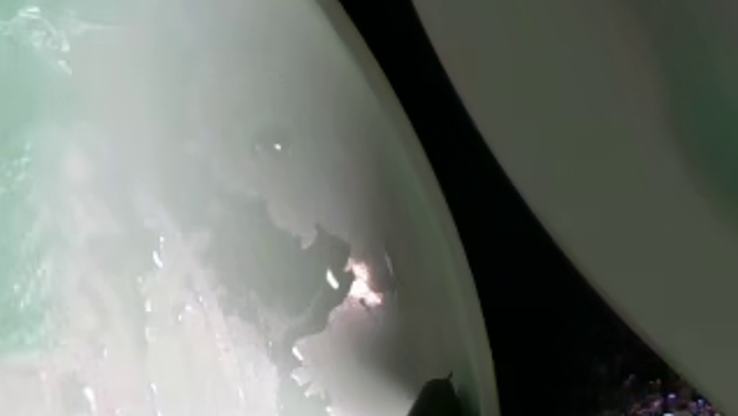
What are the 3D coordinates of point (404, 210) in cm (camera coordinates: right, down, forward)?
(0.4, 0.0, 8.8)

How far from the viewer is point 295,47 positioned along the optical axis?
0.086 metres

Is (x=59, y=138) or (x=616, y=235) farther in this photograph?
(x=59, y=138)

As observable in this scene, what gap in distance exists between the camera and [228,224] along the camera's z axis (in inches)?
3.87

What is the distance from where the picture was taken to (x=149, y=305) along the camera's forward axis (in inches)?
4.20

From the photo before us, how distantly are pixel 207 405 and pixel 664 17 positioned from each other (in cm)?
7.9

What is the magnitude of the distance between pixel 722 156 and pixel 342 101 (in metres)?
0.042

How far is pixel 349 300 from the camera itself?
0.096 meters

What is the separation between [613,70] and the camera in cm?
7.1

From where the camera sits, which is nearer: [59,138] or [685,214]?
[685,214]

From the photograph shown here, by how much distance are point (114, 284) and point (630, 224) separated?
0.069 meters

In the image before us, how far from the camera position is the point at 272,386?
10.4 cm

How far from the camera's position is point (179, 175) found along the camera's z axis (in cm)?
9.8

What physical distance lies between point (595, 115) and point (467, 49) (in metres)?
0.014

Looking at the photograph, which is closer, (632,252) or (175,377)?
(632,252)

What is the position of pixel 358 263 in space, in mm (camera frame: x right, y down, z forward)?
(-1, 7, 93)

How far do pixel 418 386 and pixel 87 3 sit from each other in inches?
2.44

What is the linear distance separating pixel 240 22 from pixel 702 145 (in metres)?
0.053

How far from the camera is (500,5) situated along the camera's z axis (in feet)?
0.233

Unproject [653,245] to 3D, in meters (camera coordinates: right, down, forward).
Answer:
(0.029, 0.004, 0.075)

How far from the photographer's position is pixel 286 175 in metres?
0.093
